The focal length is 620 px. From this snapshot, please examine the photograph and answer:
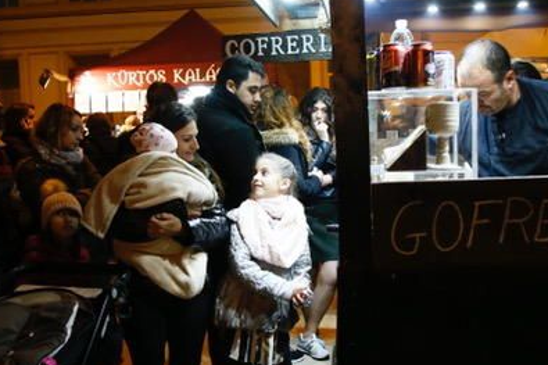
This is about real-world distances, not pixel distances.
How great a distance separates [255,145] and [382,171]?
1494 mm

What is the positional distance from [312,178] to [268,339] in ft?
6.46

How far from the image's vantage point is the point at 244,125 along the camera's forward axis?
3.67 meters

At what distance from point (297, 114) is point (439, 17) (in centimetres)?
267

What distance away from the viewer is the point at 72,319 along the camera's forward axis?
2.69m

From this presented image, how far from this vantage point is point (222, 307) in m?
3.38

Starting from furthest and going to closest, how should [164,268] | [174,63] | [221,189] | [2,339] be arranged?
1. [174,63]
2. [221,189]
3. [164,268]
4. [2,339]

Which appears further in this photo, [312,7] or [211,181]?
[312,7]

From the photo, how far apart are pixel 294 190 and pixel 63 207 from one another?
4.36ft

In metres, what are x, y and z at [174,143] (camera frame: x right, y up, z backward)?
(-0.52, 0.20, -3.24)

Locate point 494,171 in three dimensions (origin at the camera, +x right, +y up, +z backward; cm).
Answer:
(107, 5, -302)

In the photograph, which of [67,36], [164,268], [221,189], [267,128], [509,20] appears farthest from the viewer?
[67,36]

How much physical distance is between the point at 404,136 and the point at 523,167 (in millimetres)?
897

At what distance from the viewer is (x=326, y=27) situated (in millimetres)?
6213

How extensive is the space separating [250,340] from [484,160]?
1521 millimetres

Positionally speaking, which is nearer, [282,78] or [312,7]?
[312,7]

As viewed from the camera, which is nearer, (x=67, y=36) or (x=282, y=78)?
(x=282, y=78)

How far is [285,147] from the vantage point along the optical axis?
4.35 meters

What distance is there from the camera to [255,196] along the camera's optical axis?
3.43 meters

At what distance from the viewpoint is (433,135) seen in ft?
7.35

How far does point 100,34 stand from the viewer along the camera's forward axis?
20.7 m

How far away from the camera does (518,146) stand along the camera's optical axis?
2.99 meters

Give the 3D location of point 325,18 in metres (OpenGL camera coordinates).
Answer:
(0.56, 1.78, -6.79)
